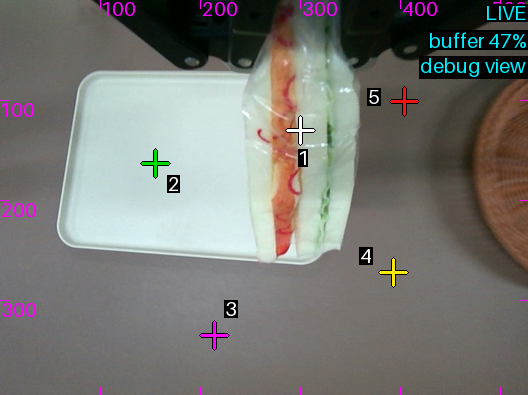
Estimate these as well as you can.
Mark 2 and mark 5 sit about 362 millimetres from each other.
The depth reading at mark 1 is 119 millimetres.
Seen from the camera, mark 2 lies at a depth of 461 millimetres.
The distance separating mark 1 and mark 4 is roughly 358 millimetres.
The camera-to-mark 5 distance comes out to 444 millimetres.
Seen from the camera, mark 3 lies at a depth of 423 millimetres.
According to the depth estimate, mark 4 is 415 millimetres from the camera.
